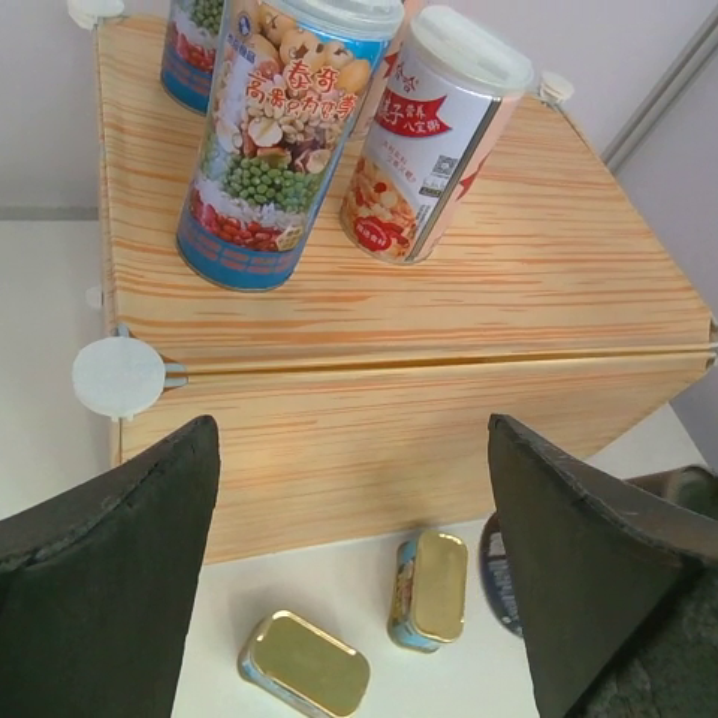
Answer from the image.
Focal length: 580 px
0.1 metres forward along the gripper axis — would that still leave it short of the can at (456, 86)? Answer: Yes.
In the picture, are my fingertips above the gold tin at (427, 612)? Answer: Yes.
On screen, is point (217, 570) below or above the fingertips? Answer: Below.
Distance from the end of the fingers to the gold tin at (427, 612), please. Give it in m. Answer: 0.411
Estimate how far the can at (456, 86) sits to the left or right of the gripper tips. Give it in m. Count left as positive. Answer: -0.048
